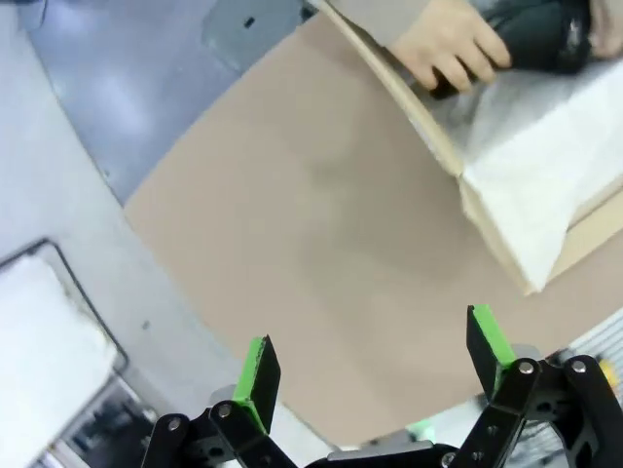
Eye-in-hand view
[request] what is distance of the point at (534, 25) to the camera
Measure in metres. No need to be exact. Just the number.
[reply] 0.24
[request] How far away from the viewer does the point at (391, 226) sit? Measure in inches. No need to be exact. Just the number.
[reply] 18
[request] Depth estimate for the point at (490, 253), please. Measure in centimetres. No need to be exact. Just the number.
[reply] 43
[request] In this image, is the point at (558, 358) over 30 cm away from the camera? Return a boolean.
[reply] True
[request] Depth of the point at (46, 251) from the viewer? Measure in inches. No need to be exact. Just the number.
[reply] 76
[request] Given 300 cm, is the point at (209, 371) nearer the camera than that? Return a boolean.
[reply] True
